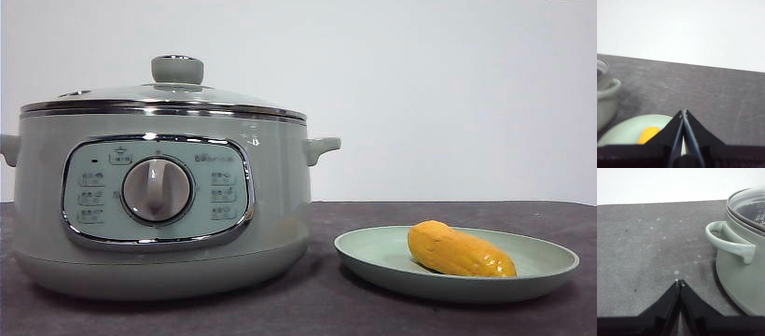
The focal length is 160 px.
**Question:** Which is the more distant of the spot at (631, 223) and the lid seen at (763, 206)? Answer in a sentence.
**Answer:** In terms of distance to the camera, between the spot at (631, 223) and the lid seen at (763, 206) the larger belongs to the spot at (631, 223).

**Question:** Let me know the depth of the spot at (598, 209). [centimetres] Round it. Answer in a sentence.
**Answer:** Relative to the camera, the spot at (598, 209) sits at a depth of 67 centimetres.

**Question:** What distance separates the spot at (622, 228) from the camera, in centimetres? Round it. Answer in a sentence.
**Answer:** The depth of the spot at (622, 228) is 51 centimetres.

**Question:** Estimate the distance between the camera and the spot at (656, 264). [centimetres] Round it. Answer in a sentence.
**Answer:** The depth of the spot at (656, 264) is 35 centimetres.

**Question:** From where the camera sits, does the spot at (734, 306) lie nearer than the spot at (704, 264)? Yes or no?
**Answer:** yes

